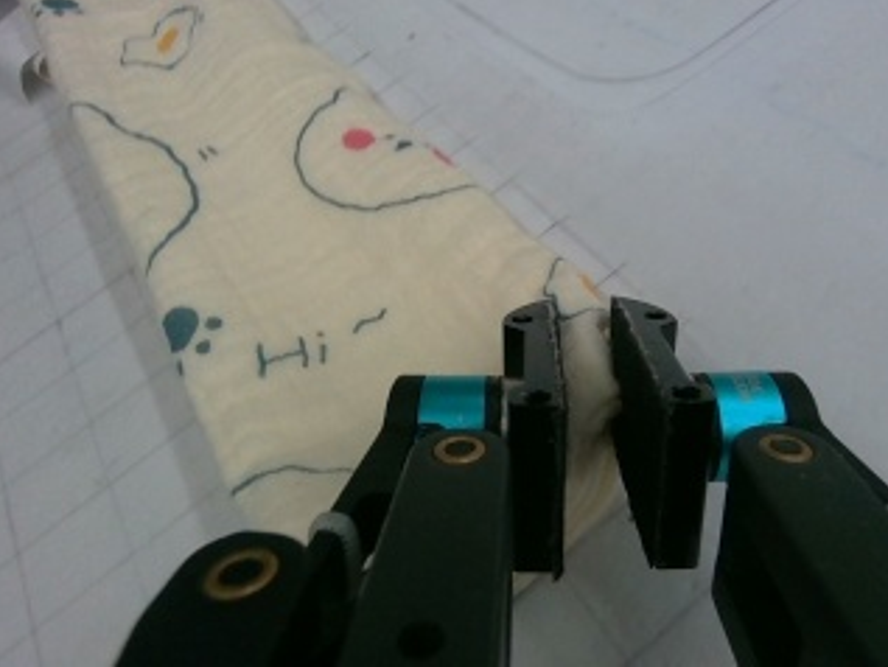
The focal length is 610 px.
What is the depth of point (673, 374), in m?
0.078
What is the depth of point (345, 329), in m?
0.114
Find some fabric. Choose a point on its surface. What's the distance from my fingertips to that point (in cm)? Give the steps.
Where the fingertips would meet: pixel (568, 365), depth ≈ 11.2 cm
Fabric: pixel (337, 267), depth ≈ 12.3 cm
Forward = object depth - fingertip depth = 12.3 - 11.2 = 1.1 cm
Right of the fingertips ≈ -4.6 cm
Down from the fingertips ≈ -1.9 cm
Distance = √(forward² + right² + down²) = √(1.1² + (-4.6)² + (-1.9)²) = 5.1 cm
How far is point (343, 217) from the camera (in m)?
0.129
